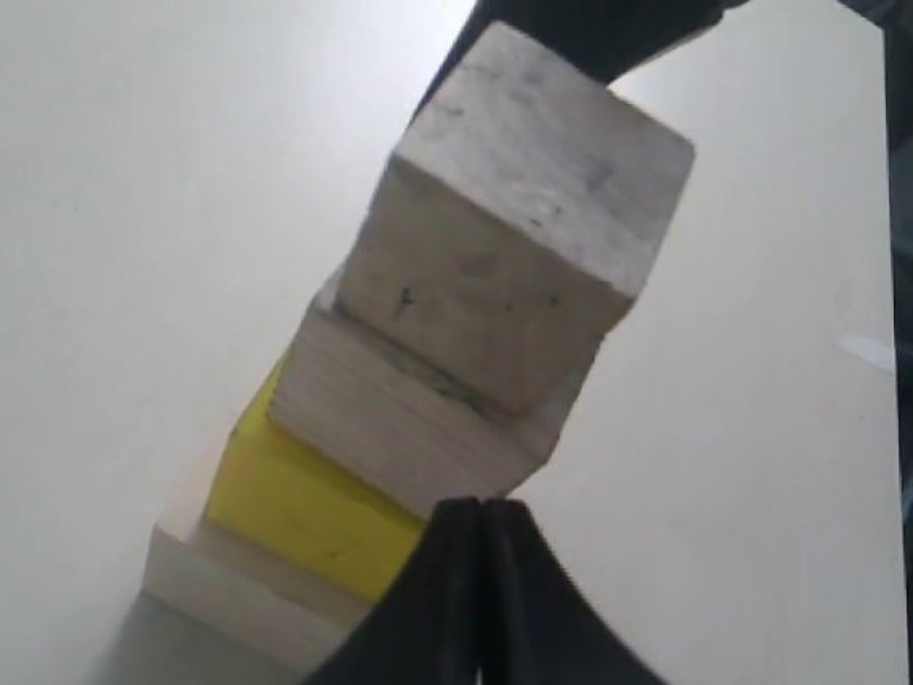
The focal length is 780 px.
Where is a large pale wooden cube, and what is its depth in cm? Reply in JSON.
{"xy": [531, 191], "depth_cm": 10.8}
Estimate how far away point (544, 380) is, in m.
0.126
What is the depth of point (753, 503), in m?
0.397
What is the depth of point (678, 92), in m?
0.541
